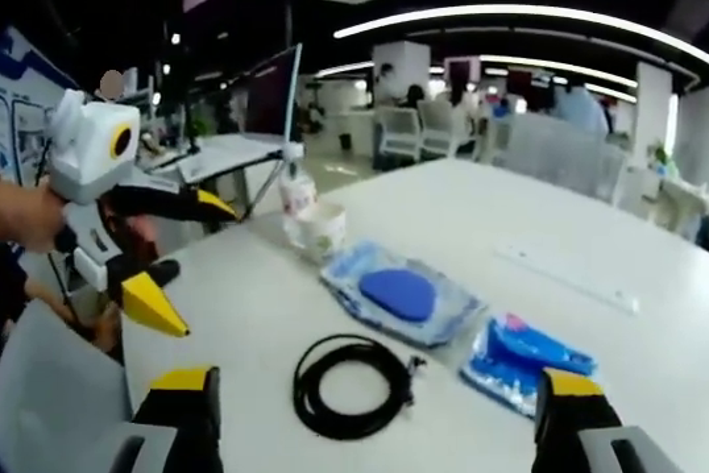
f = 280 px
Q1. If this photo were rotated 180 degrees, would the blue tissue pack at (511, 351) end up right of centre?
A. no B. yes
A1. A

Q2. Would the paper cup need a longer hook than the blue tissue pack to pull it in to the camera?
A. yes B. no
A2. A

Q3. If depth keying removed only the more distant of the blue tissue pack and the paper cup, would the paper cup disappear from the picture?
A. yes B. no
A3. A

Q4. Which direction, right or left, would a camera pan that heads away from the blue tissue pack?
A. left B. right
A4. A

